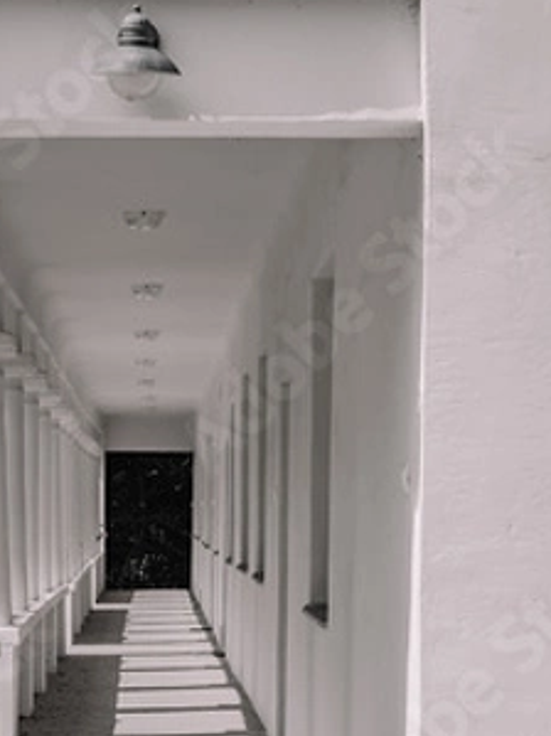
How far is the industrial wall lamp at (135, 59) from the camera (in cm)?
527.0
